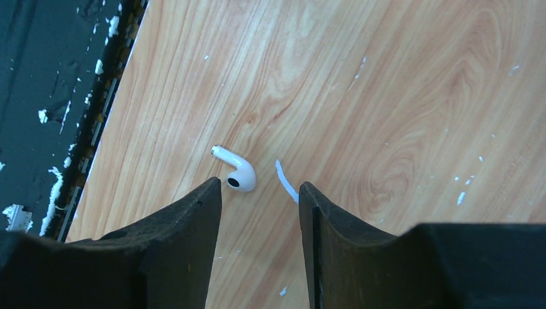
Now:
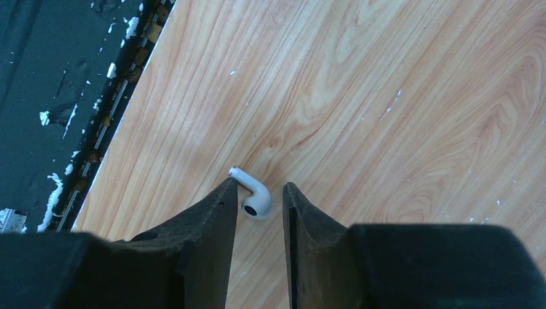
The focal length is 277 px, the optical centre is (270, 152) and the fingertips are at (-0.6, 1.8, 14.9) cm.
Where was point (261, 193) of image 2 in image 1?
[244, 168]
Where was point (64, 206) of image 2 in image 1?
[66, 200]
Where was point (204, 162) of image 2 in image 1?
[189, 143]
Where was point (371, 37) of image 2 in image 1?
[330, 10]
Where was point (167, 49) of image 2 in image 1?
[145, 42]
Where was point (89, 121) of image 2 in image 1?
[82, 115]
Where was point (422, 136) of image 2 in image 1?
[393, 99]
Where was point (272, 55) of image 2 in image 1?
[241, 37]
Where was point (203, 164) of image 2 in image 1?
[188, 145]
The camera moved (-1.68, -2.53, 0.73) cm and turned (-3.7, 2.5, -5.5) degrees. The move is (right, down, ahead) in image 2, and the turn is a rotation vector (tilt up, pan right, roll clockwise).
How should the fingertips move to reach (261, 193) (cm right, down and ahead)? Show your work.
In image 1: (244, 168)
Lens distortion: small
With the camera's turn undone = (244, 168) rotated by (3.7, -2.5, 5.5) degrees = (231, 147)
Disparity in y = 147 - 193 = -46 px
Pixels from centre = 147 - 152 = -5 px
Depth = (focal length * move down - pixels from centre * move ahead) / disparity = (277 * (-2.53) - (-5) * 0.73) / (-46) = (-700.81 - (-3.65)) / (-46) = -697.16 / (-46) = 15.2 cm
Right of the camera = (x - centre x) * depth / focal length = (261 - 270) * 15.2 / 277 = -0.5 cm
Down from the camera = (y - centre y) * depth / focal length = (193 - 152) * 15.2 / 277 = 2.2 cm
From the fingertips = (right, down, depth) - fingertips = (-0.5, 2.2, 15.2) - (-0.6, 1.8, 14.9) = (0.1, 0.4, 0.3) cm
Would the fingertips close on that exact spot? yes
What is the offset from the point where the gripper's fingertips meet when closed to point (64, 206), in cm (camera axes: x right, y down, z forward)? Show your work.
In image 1: (66, 200)
Lens distortion: small
With the camera's turn undone = (66, 200) rotated by (3.7, -2.5, 5.5) degrees = (45, 162)
Disparity in y = 162 - 206 = -44 px
Pixels from centre = 162 - 152 = 10 px
Depth = (focal length * move down - pixels from centre * move ahead) / disparity = (277 * (-2.53) - 10 * 0.73) / (-44) = (-700.81 - 7.3) / (-44) = -708.11 / (-44) = 16.1 cm
Right of the camera = (x - centre x) * depth / focal length = (64 - 270) * 16.1 / 277 = -12.0 cm
Down from the camera = (y - centre y) * depth / focal length = (206 - 152) * 16.1 / 277 = 3.1 cm
From the fingertips = (right, down, depth) - fingertips = (-12.0, 3.1, 16.1) - (-0.6, 1.8, 14.9) = (-11.4, 1.3, 1.2) cm
Would the fingertips close on that exact spot? no
